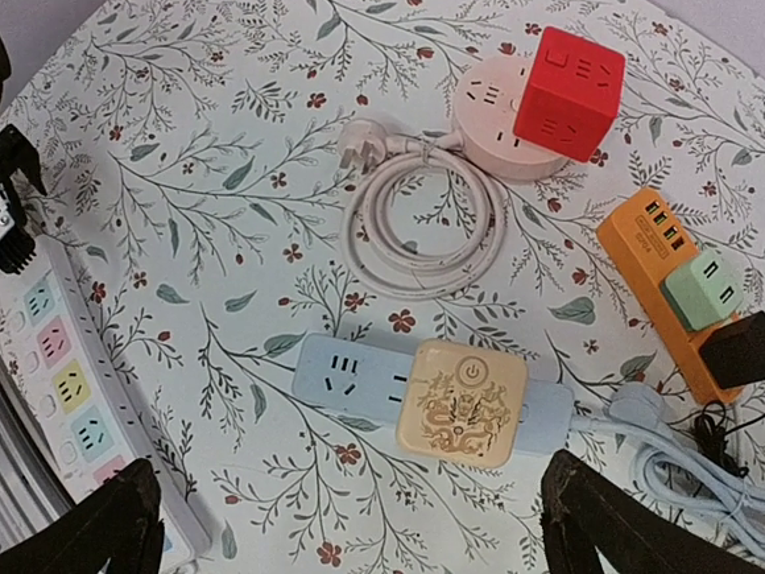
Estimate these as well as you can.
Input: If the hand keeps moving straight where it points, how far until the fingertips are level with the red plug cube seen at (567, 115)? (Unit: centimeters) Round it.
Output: 19 centimeters
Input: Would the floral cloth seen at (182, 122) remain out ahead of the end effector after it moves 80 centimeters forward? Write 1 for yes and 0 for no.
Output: 0
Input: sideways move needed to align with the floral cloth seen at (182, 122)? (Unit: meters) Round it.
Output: Left by 0.15 meters
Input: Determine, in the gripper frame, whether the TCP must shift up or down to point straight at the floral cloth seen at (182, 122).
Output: Up
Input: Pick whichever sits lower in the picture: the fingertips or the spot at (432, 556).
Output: The spot at (432, 556)
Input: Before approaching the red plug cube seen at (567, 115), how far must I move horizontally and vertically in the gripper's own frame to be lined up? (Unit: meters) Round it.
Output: Right by 0.14 meters / up by 0.06 meters
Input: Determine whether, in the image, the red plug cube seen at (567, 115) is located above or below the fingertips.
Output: Above
